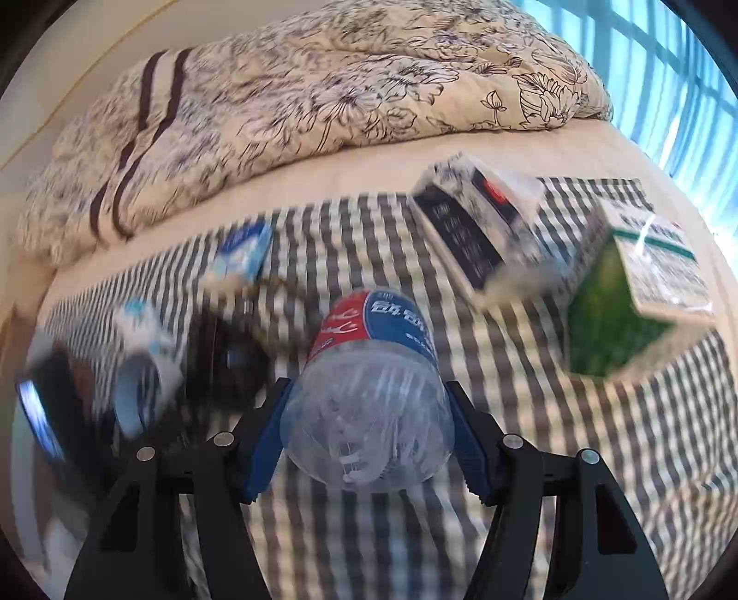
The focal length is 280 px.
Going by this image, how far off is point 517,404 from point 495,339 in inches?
1.68

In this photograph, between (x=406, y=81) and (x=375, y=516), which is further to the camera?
(x=406, y=81)

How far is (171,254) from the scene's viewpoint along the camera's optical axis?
0.280 m

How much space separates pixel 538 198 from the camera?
0.142 meters

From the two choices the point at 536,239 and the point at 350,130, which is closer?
the point at 536,239

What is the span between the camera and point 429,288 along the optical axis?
0.189 metres

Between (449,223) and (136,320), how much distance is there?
0.921 feet

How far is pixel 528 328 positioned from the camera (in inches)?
6.60

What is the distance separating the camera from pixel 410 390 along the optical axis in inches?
3.44

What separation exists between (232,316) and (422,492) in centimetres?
19.1

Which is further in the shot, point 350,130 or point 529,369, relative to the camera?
point 350,130

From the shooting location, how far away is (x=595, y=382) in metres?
0.136

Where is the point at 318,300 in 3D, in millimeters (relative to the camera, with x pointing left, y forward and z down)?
(37, 208, -7)

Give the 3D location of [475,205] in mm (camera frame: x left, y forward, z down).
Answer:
(-74, 179, -72)

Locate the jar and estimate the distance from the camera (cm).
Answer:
[369,393], 8.6 cm

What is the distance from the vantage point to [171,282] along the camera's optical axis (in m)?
0.255

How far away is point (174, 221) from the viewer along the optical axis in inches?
13.34

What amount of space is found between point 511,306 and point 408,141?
0.834ft
